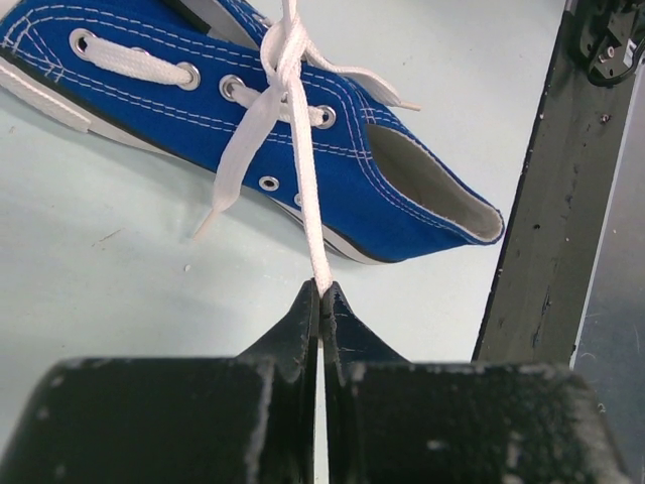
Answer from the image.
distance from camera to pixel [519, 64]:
30.7 centimetres
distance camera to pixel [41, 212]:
16.3 centimetres
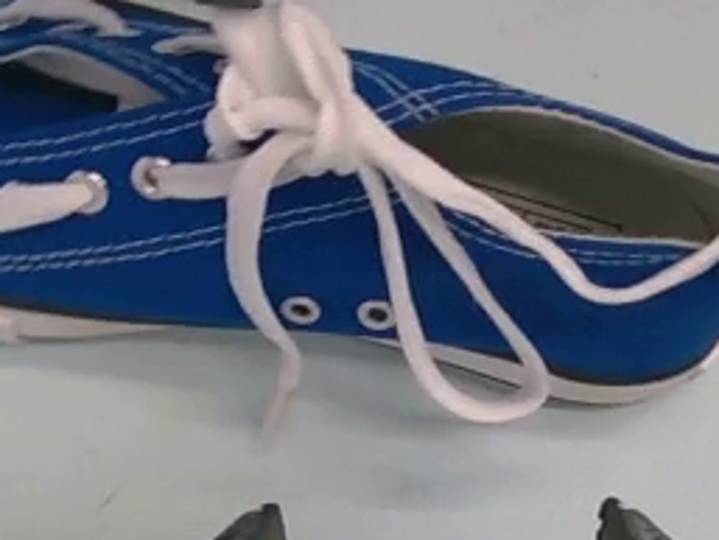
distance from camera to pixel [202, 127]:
23.1 centimetres
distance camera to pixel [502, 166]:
26.1 centimetres
